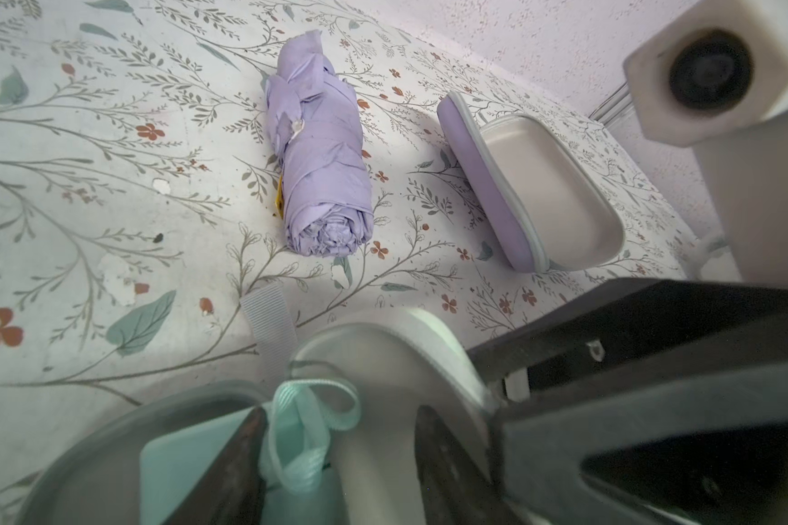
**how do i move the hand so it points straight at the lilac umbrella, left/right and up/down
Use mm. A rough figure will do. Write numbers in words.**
twenty-one millimetres to the left; sixty-eight millimetres up

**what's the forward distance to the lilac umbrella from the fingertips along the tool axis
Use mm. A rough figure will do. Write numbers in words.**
one hundred thirty millimetres

